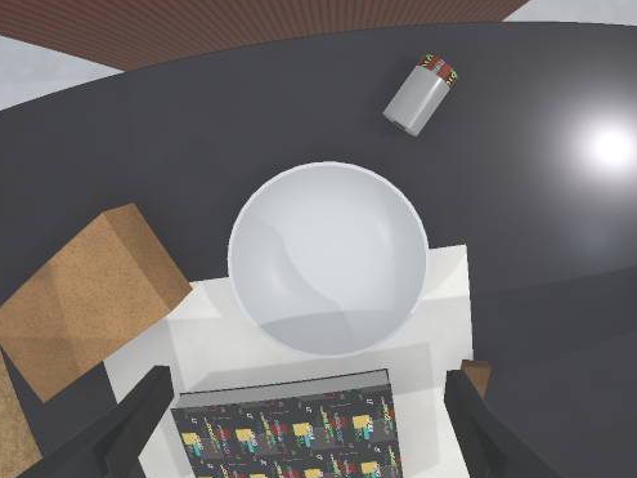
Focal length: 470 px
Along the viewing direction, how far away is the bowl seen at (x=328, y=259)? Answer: Looks like 40.6 centimeters.
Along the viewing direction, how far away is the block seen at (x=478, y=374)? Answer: Looks like 40.7 centimeters.
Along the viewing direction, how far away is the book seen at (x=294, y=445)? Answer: Looks like 41.4 centimeters.
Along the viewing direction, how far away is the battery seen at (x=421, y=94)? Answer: Looks like 34.9 centimeters.
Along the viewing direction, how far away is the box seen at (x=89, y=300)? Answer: Looks like 36.1 centimeters.
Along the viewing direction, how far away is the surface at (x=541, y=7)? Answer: Looks like 94.1 centimeters.
